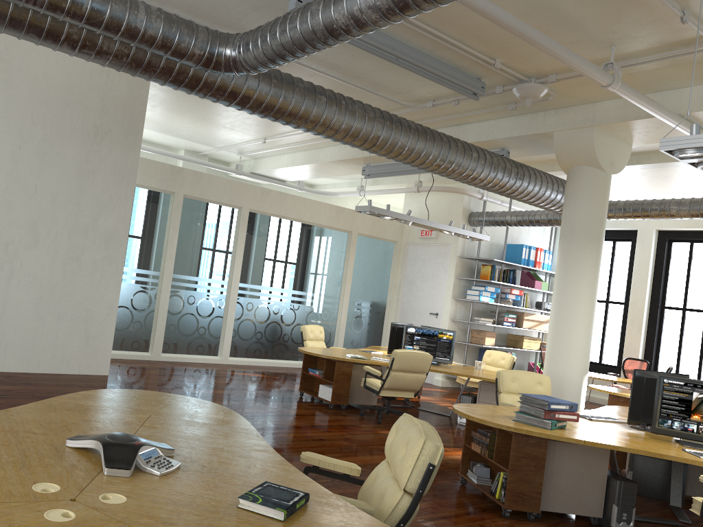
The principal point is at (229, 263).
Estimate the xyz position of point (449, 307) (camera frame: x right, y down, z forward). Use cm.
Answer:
(464, 94, 1286)

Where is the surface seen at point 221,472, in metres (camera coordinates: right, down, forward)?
(-0.04, 0.92, 2.67)

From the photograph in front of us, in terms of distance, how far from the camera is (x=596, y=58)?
21.1 feet

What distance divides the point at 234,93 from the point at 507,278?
9.48 meters

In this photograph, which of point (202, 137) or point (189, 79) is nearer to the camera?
point (189, 79)

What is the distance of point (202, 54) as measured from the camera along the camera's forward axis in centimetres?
513

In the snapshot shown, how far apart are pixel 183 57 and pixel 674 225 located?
40.9 ft

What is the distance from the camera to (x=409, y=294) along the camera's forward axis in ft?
45.4

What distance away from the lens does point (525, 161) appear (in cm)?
1093

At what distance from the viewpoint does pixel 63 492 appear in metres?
2.20

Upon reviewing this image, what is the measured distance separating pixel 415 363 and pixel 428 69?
11.9 feet

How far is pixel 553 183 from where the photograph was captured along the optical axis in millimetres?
8873

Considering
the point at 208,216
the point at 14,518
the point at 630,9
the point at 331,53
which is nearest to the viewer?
the point at 14,518

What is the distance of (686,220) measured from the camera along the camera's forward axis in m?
12.7

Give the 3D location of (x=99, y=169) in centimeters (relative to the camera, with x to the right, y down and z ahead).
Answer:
(-183, -133, 855)

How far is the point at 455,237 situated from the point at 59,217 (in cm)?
852

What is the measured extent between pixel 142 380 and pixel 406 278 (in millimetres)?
7546

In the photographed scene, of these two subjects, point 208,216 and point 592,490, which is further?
point 208,216

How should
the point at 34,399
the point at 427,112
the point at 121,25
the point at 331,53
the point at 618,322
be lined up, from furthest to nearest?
1. the point at 618,322
2. the point at 427,112
3. the point at 331,53
4. the point at 34,399
5. the point at 121,25

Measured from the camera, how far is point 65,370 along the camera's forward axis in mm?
8431

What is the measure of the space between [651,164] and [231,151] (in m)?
7.72

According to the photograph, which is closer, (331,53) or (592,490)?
(592,490)

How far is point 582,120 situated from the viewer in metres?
7.76
